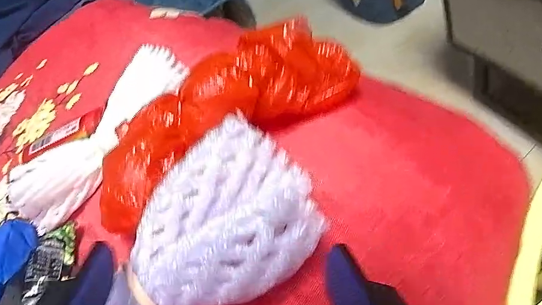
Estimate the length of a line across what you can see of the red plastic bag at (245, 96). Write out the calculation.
Real size ≈ 12.3 cm
Edge pixels: (102, 186), (333, 42)
Size in pixels = √((333 - 102)² + (186 - 42)²) = 272 px
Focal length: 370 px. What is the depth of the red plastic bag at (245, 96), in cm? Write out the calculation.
Depth = focal length × real size / size in pixels = 370 × 12.3 / 272 = 16.7 cm
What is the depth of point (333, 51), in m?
0.161
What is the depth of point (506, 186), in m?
0.130
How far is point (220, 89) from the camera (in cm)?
15.5
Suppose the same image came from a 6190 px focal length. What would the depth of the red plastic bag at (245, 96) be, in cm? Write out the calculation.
Depth = focal length × real size / size in pixels = 6190 × 12.3 / 272 = 279.9 cm
